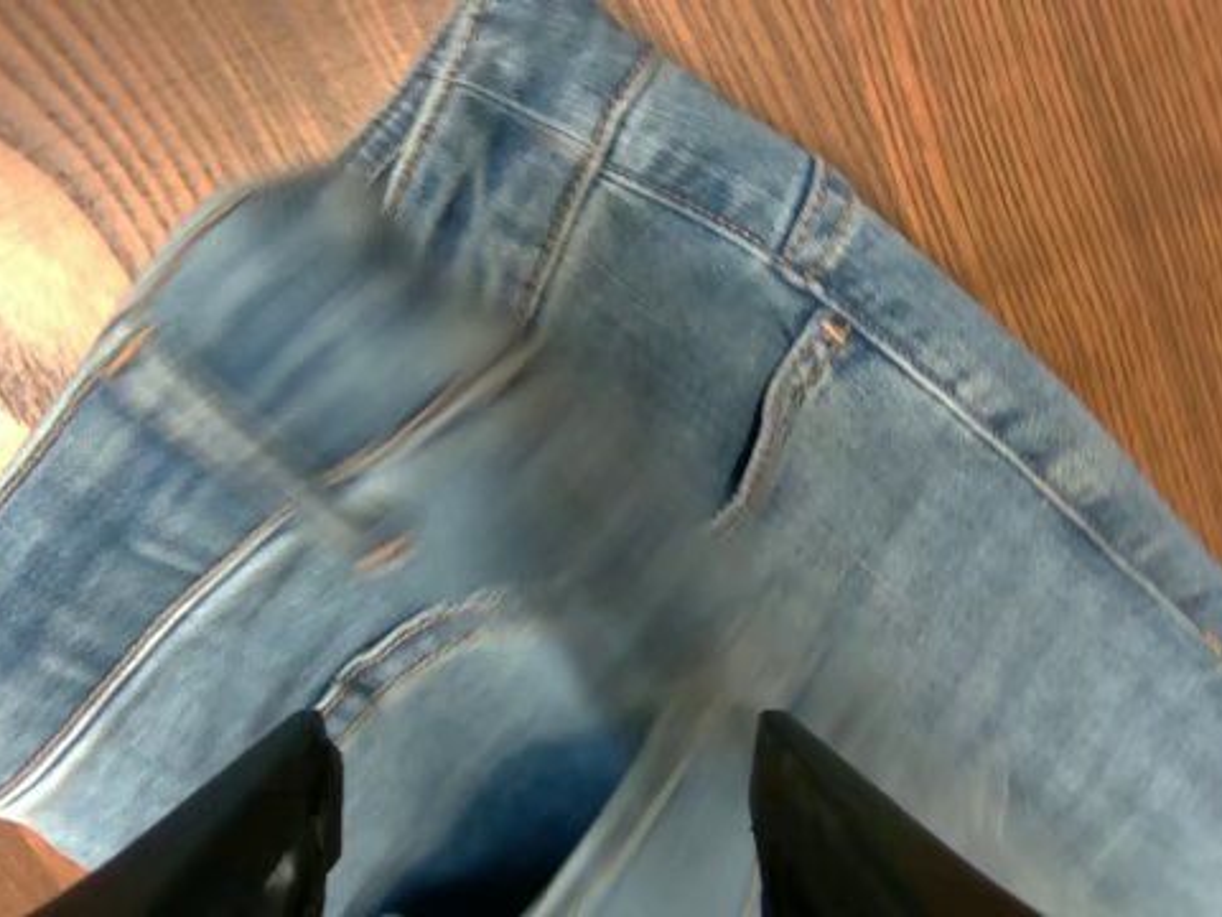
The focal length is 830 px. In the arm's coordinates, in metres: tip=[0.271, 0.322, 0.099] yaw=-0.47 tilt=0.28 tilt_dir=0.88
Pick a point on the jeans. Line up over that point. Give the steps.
Jeans: pixel (543, 462)
Going straight down, the gripper lands at: (516, 518)
Offset right in the image: about 0.006 m
Offset up in the image: about 0.014 m
Image right, in the arm's axes = (cos(yaw), sin(yaw)) = (cos(-0.47), sin(-0.47)) = (0.892, -0.453)
Image up, in the arm's axes = (-sin(yaw), cos(yaw)) = (0.453, 0.892)
Move = offset right * image right + offset up * image up = 0.006 * (0.892, -0.453) + 0.014 * (0.453, 0.892) = (0.012, 0.010) m
Target = tip + move = (0.271, 0.322) + (0.012, 0.010) = (0.283, 0.332) m
Length of the move = sqrt(0.012^2 + 0.010^2) = 0.016 m
Lined up before moving (within 0.02 m)? 0.016 < 0.02, so yes
